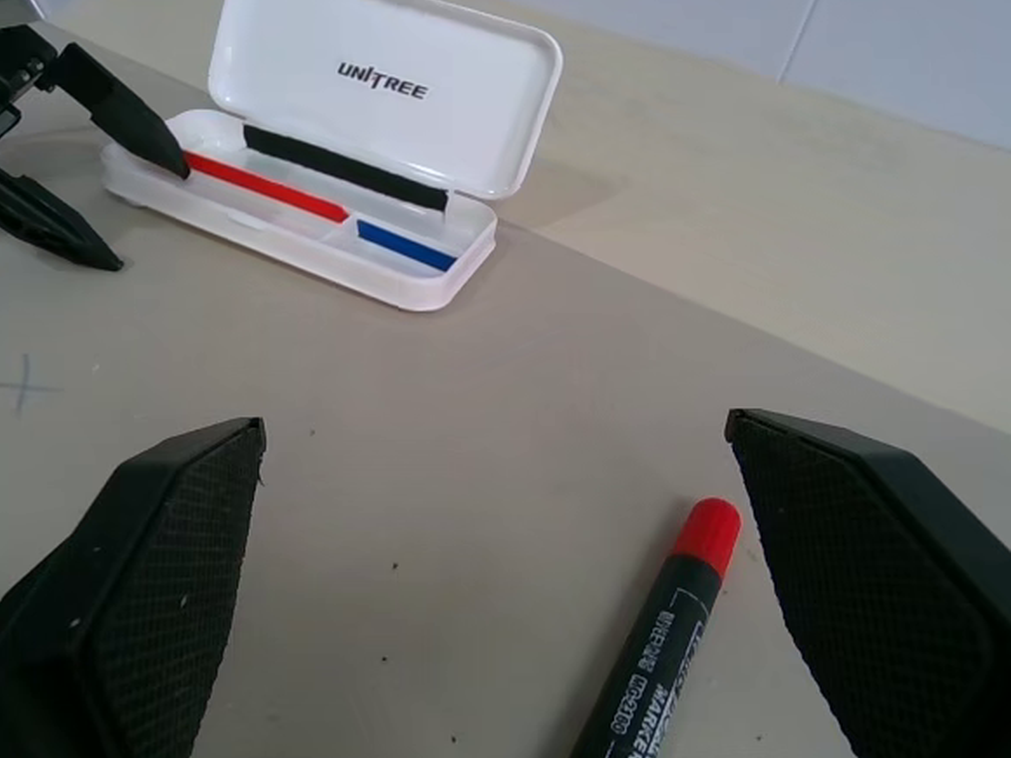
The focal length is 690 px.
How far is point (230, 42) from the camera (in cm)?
41.0
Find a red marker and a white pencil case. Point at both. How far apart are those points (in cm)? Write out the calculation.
Red marker: pixel (649, 661), depth ~ 18.9 cm
White pencil case: pixel (369, 138), depth ~ 38.3 cm
Offset across the image ~ 23.4 cm
Depth offset = 38.3 - 18.9 = 19.4 cm
Total distance = sqrt(offset across the image**2 + depth offset**2) = sqrt(23.4**2 + 19.4**2) = 30.4 cm
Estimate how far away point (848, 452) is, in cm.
7.6
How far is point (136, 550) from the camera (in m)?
0.064
